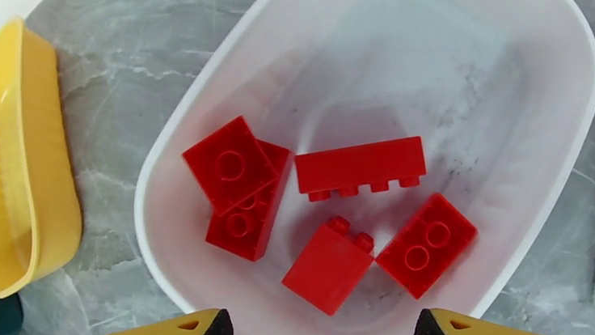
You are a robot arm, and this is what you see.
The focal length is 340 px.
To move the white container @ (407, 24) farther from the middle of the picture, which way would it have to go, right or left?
Right.
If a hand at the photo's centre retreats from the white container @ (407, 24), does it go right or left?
Left.
